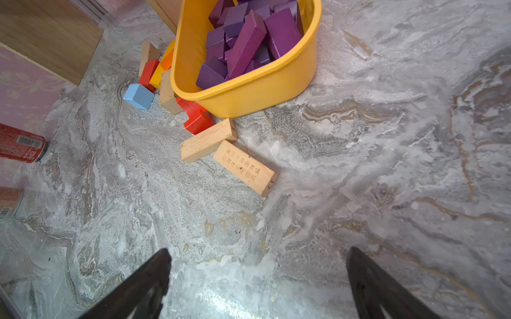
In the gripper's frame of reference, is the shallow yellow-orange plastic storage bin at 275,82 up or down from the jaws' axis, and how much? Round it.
up: 7cm
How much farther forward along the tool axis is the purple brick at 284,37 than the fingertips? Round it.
15cm
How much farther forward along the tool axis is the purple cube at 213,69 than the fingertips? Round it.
17cm
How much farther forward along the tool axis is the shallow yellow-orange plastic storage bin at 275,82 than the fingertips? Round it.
12cm
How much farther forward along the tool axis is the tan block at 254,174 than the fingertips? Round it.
9cm
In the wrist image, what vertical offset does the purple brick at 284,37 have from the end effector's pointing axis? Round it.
up: 11cm
